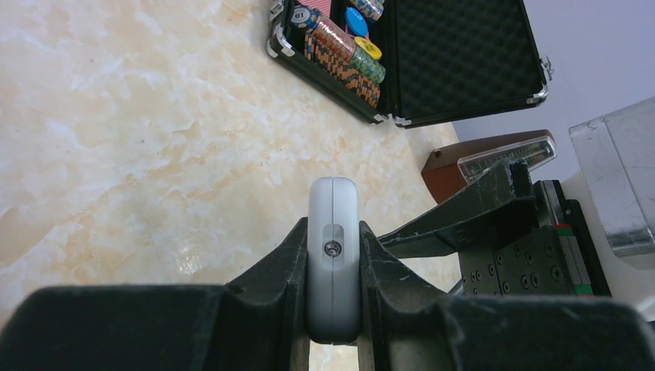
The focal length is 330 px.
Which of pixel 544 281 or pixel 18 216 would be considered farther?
pixel 18 216

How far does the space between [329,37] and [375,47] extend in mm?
123

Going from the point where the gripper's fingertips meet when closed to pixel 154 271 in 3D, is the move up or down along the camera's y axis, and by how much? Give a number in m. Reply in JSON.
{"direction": "down", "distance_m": 0.047}

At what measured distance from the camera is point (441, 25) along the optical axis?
56.8 centimetres

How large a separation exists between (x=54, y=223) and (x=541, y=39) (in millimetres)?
864

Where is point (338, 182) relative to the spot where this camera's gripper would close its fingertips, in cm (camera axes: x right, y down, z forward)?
(0.2, -2.0, -3.6)

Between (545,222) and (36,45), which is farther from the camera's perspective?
(36,45)

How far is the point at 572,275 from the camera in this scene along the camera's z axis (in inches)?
5.10

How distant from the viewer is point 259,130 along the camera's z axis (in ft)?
1.206

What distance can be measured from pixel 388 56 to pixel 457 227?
1.478ft

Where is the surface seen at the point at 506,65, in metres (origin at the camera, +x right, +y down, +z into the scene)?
(0.253, -0.175, 0.483)

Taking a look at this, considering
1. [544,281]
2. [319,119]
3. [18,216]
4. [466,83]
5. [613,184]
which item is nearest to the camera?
[613,184]

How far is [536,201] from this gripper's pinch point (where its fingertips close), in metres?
0.094

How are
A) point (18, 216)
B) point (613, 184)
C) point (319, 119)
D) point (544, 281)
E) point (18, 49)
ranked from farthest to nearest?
point (319, 119) → point (18, 49) → point (18, 216) → point (544, 281) → point (613, 184)

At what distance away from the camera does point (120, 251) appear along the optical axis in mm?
242

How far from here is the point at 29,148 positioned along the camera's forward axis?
22.1cm

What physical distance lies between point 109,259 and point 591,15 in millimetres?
873

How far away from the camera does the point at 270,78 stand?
402 millimetres

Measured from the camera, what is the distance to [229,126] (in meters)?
0.340

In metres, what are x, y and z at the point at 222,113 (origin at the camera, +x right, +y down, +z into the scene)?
(-0.112, -0.074, 0.339)

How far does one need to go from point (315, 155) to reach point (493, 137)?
0.342 metres

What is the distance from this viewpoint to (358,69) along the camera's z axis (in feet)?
1.603

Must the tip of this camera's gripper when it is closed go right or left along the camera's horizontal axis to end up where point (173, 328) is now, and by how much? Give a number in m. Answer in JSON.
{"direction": "left", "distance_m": 0.016}

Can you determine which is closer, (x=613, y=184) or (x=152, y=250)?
(x=613, y=184)

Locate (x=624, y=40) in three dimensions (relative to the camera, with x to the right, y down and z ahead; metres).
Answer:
(0.550, -0.273, 0.623)

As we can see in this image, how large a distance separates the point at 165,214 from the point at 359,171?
0.272 metres

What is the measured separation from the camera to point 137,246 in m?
0.251
